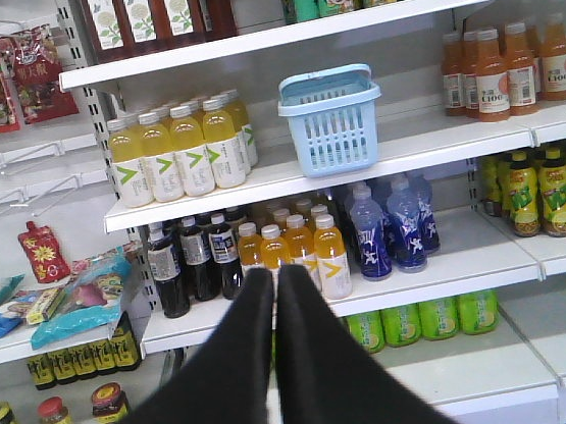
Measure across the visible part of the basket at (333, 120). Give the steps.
Physical size ≈ 16.1 cm
Endpoints: (290, 130), (374, 112)
Apparent size = √((374 − 290)² + (130 − 112)²) = 86 px
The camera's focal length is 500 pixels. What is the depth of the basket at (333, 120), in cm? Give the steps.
Depth = focal length × physical size / apparent size = 500 × 16.1 / 86 = 93.6 cm
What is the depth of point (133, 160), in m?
1.020
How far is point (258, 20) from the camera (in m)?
1.253
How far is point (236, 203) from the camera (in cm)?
102.1
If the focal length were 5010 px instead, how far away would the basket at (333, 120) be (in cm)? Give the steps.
Depth = focal length × physical size / apparent size = 5010 × 16.1 / 86 = 937.9 cm
